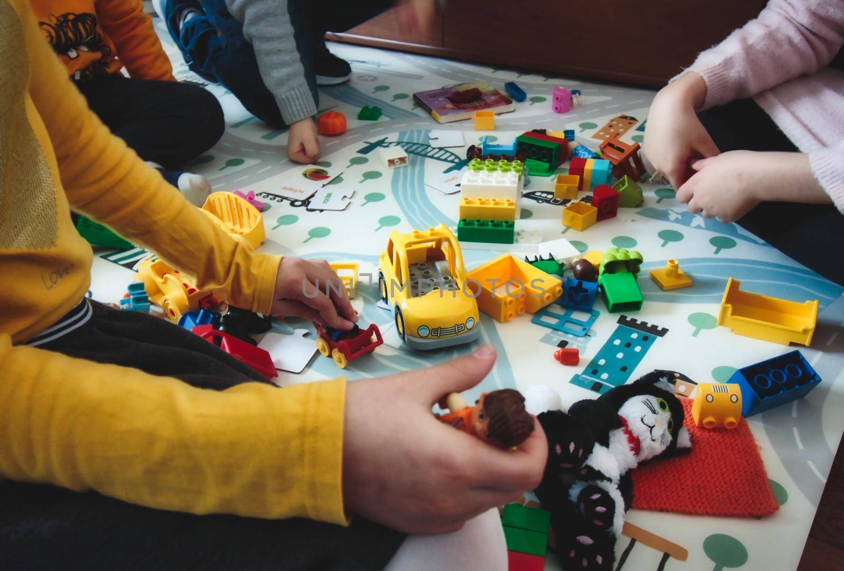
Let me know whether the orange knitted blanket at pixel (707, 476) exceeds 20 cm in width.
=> No
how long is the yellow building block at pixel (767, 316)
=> Approx. 8.0 cm
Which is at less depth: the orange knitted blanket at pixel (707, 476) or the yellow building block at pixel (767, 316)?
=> The orange knitted blanket
